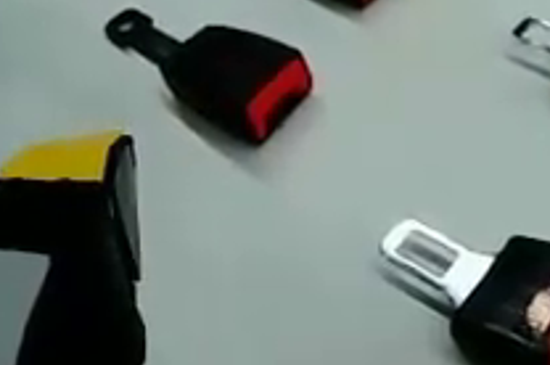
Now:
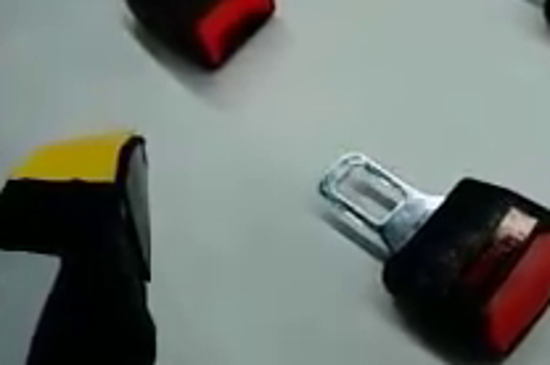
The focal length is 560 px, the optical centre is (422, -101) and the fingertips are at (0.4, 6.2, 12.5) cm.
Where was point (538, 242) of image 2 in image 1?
out of view
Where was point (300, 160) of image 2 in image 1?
[354, 226]
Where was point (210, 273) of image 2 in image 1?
[271, 326]
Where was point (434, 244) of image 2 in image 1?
[494, 296]
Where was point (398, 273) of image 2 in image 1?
[464, 324]
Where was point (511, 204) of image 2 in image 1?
out of view
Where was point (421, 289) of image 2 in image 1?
[486, 335]
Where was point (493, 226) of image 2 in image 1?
[545, 275]
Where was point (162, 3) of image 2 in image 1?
[200, 81]
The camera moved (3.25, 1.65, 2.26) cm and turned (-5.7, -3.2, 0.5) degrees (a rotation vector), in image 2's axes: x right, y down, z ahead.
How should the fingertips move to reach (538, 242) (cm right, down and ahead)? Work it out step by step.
In image 1: out of view, so can't triangulate
Estimated depth ≈ 13.8 cm
Right of the camera ≈ 3.4 cm
Down from the camera ≈ 10.0 cm
From the fingertips = (right, down, depth) - fingertips = (3.4, 10.0, 13.8) - (0.4, 6.2, 12.5) = (3.0, 3.8, 1.3) cm
Between the fingers? no
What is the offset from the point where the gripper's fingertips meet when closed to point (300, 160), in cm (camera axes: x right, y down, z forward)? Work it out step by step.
In image 1: (354, 226)
Lens distortion: large, but it has little effect on this depth
With the camera's turn undone = (354, 226) rotated by (5.7, 3.2, -0.5) degrees = (391, 154)
Disparity in x = 391 - 300 = 91 px
Pixels from centre = 391 - 422 = -31 px
Depth = (focal length × move right - pixels from centre × move ahead) / disparity = (560 × 3.25 - (-31) × 2.26) / 91 = (1820 - (-70.06)) / 91 = 1890.06 / 91 = 20.8 cm
Right of the camera ≈ -5.0 cm
Down from the camera ≈ 10.7 cm
From the fingertips = (right, down, depth) - fingertips = (-5.0, 10.7, 20.8) - (0.4, 6.2, 12.5) = (-5.4, 4.5, 8.3) cm
Between the fingers? no
